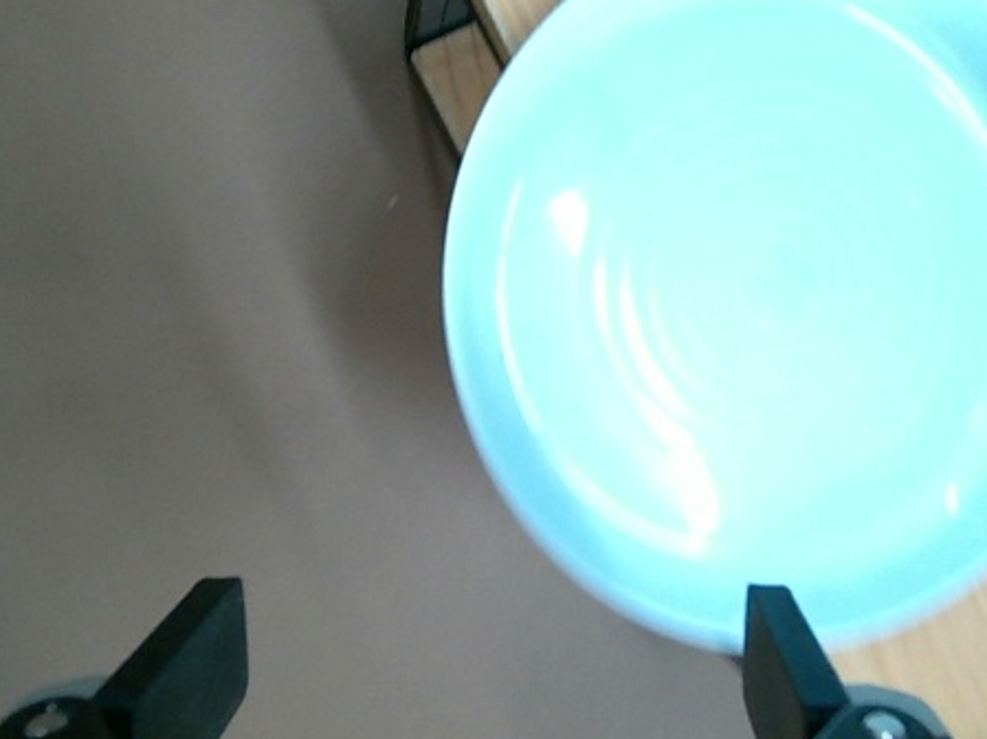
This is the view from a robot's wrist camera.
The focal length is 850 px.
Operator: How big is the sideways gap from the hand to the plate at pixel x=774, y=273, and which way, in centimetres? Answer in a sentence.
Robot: The arm's lateral step to align the jaws with the plate at pixel x=774, y=273 is 6.7 centimetres right.
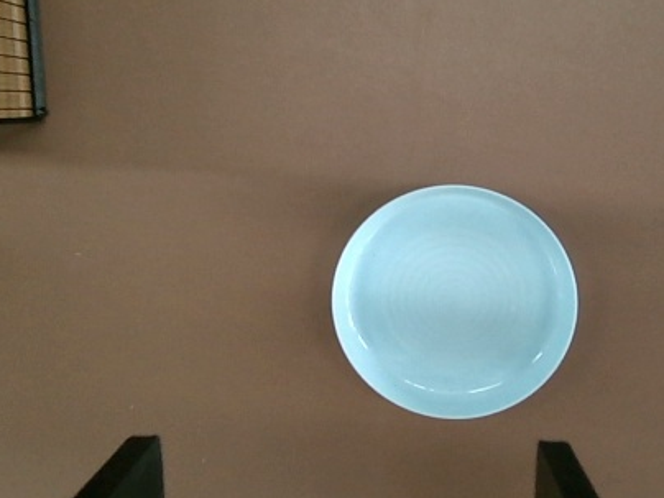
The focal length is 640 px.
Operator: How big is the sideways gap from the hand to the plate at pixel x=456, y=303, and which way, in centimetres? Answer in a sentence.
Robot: The arm's lateral step to align the jaws with the plate at pixel x=456, y=303 is 5.9 centimetres right.
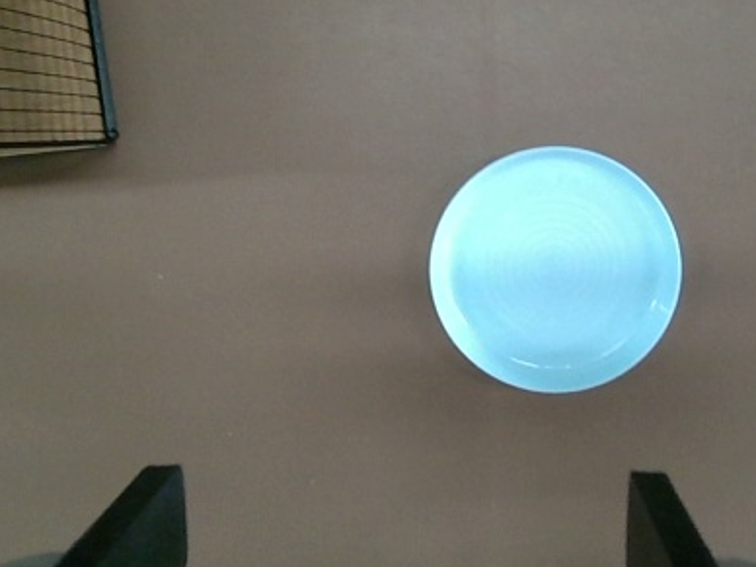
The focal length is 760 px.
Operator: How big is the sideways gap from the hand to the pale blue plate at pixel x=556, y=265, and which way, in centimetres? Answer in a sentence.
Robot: The arm's lateral step to align the jaws with the pale blue plate at pixel x=556, y=265 is 8.4 centimetres right.
